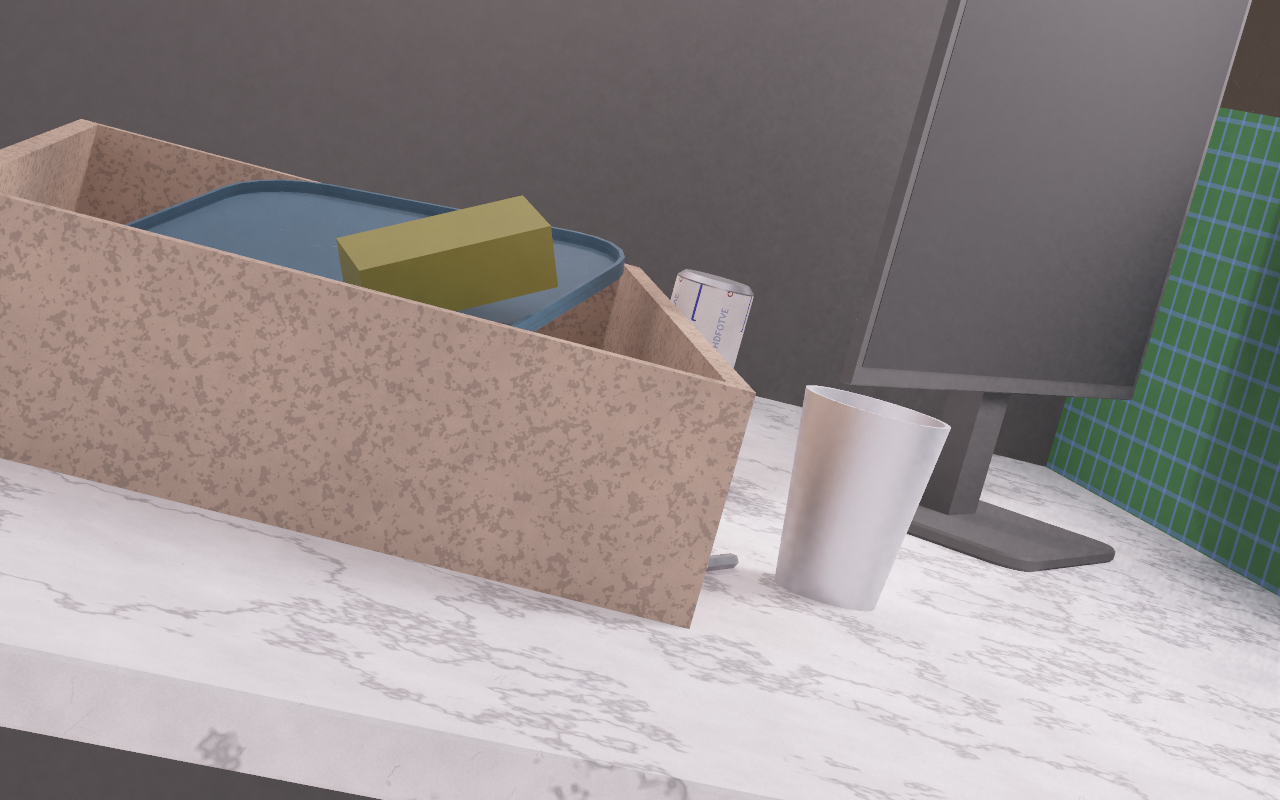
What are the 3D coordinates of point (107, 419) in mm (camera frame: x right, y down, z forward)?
(-251, 9, 1229)

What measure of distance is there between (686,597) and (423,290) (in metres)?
0.286

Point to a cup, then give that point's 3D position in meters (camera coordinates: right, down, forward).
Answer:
(853,494), at (0.116, 0.051, 1.421)

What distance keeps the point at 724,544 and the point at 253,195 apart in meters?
0.413

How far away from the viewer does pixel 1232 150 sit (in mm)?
2220

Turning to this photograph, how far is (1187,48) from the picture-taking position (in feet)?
6.452

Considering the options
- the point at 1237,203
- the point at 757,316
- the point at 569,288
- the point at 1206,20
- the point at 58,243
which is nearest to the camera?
the point at 58,243

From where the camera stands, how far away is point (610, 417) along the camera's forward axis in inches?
49.27

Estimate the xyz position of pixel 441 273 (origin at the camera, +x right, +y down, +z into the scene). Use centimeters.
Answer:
(-11.1, -7.1, 145.9)

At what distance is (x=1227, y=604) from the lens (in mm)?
1862

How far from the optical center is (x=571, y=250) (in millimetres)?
1655

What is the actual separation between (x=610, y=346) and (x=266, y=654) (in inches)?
31.43

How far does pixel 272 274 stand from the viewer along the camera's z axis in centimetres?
122.6

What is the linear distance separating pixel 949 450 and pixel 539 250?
479 millimetres

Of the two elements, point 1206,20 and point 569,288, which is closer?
point 569,288

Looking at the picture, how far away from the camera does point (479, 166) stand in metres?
2.258

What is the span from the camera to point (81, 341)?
1.222 m

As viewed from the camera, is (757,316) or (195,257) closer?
(195,257)
